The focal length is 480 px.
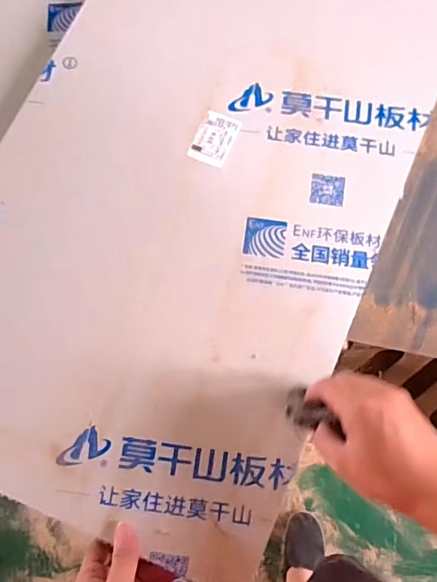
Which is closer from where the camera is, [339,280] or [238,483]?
[238,483]

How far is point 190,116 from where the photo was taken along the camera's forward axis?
546 millimetres

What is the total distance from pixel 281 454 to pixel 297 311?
13.9cm

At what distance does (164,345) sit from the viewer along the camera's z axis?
46.0cm

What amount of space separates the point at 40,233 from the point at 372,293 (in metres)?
0.340

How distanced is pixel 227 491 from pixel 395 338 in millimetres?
235

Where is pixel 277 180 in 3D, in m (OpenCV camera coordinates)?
(0.061, -0.105, 0.521)

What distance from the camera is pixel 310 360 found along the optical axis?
0.449m

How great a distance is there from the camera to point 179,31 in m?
0.583

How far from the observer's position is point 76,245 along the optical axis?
494mm

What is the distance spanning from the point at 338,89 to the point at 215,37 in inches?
5.79

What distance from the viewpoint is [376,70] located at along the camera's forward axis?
57.8 cm

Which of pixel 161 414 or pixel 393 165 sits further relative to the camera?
pixel 393 165

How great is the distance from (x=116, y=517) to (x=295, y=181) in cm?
37.3

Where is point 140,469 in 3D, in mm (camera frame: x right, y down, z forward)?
(-70, 165, 411)

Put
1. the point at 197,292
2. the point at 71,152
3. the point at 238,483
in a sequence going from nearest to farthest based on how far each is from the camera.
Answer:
the point at 238,483 < the point at 197,292 < the point at 71,152

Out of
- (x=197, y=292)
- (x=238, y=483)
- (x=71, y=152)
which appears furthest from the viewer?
(x=71, y=152)

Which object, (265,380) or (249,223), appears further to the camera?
(249,223)

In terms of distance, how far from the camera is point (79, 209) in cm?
50.8

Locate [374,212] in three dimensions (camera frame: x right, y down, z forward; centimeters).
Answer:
(15.9, -7.3, 51.1)

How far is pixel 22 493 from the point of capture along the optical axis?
401 millimetres

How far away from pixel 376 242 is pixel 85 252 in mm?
292

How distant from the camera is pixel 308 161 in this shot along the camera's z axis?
53.0cm
